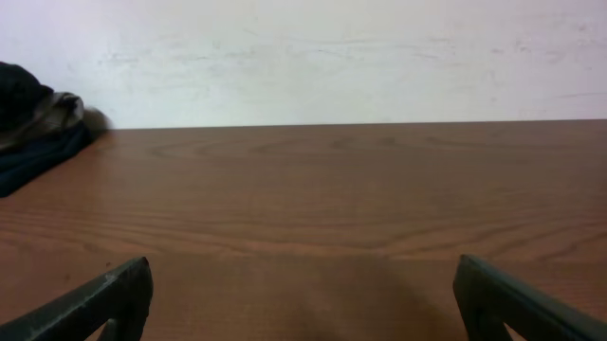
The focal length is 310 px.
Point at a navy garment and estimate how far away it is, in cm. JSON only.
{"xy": [26, 161], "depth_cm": 48.6}
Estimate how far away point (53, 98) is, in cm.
54.5
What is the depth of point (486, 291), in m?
0.078
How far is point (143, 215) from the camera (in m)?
0.400
